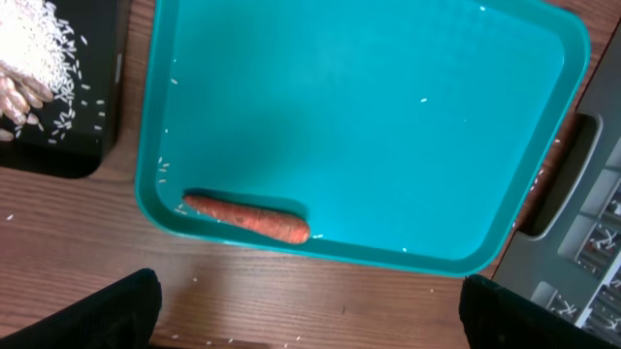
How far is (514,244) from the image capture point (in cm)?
39.7

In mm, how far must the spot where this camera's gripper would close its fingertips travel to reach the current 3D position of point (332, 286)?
303

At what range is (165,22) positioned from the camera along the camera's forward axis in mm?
254

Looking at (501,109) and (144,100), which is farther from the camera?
(501,109)

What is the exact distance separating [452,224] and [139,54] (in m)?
0.37

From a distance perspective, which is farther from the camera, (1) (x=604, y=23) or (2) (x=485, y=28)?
(1) (x=604, y=23)

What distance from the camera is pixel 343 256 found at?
1.149 ft

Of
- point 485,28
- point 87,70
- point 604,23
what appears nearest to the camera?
point 87,70

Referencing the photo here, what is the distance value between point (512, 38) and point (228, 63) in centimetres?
28.0

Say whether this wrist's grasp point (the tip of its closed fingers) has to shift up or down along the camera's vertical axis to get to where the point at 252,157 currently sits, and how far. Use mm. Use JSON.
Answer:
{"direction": "up", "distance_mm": 51}

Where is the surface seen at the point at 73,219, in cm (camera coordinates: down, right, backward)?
(4.3, -23.2, -30.4)

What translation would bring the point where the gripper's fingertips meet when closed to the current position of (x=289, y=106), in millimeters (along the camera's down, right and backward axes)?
(-99, -20, -204)

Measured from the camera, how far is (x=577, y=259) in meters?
0.33

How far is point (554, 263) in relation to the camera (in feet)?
1.14

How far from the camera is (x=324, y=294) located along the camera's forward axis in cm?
38.2

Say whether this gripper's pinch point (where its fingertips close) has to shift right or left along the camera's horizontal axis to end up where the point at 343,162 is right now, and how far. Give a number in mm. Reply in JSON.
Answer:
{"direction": "right", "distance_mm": 35}

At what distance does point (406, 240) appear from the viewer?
1.221ft

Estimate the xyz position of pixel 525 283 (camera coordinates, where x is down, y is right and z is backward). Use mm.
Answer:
(130, 257, -375)

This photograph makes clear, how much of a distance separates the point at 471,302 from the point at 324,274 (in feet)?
0.97

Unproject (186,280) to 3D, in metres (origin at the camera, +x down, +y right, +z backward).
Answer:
(0.116, -0.137, -0.346)

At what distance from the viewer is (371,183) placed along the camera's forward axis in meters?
0.34

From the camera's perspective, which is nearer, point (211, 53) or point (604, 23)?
point (211, 53)

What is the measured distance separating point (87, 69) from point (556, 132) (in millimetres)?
464

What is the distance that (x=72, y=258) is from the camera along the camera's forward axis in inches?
12.46

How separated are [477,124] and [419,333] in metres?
0.29

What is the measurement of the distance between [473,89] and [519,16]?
0.08m

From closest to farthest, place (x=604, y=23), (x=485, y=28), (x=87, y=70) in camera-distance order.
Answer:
(x=87, y=70), (x=485, y=28), (x=604, y=23)
